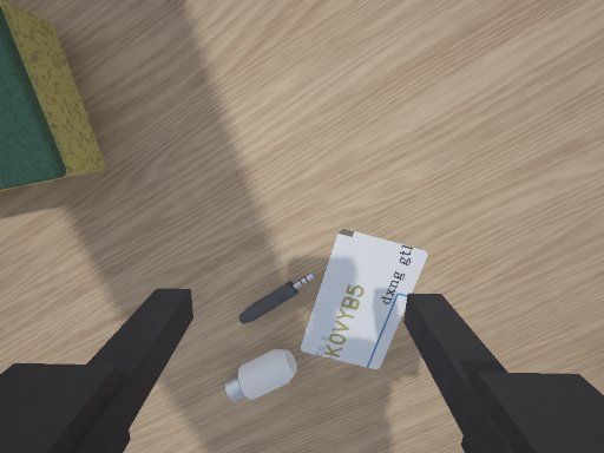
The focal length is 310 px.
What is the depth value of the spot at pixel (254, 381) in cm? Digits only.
18.4
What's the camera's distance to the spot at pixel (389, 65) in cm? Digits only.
15.3
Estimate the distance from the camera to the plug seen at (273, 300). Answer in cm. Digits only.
18.1
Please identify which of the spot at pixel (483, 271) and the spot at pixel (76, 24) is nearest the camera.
spot at pixel (76, 24)
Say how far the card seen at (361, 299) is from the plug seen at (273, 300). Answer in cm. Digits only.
5.4
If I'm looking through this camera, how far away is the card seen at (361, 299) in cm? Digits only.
18.9
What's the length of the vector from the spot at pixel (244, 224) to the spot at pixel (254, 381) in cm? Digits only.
9.3
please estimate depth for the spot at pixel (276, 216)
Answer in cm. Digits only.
17.6
